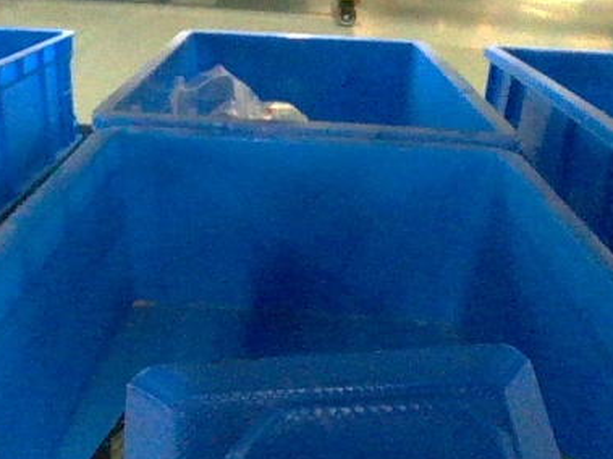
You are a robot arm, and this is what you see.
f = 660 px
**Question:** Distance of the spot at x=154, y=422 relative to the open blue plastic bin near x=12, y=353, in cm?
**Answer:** Estimated: 28.3 centimeters.

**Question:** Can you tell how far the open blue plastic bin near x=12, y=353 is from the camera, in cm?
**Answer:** About 31.2 centimeters.

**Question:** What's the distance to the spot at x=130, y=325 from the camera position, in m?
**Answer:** About 0.527 meters.

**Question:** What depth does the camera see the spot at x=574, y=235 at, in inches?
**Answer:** 14.8 inches or so.

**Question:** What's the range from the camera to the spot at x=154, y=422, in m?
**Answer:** 0.065 meters, roughly.

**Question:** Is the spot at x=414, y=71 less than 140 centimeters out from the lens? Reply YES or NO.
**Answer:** YES

